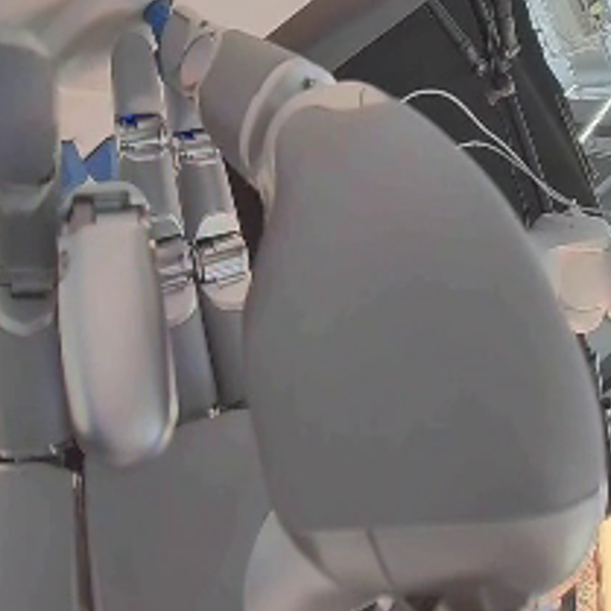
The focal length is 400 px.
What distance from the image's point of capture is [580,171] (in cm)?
137.3

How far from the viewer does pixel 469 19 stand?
61.4 centimetres

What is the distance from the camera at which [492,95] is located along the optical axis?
1.993ft

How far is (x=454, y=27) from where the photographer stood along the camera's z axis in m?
0.586

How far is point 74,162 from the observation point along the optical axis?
150 mm

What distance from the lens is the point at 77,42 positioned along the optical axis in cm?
9.4

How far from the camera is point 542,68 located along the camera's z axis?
126.1 centimetres

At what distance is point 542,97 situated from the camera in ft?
4.134

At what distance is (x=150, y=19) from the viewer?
0.104 m
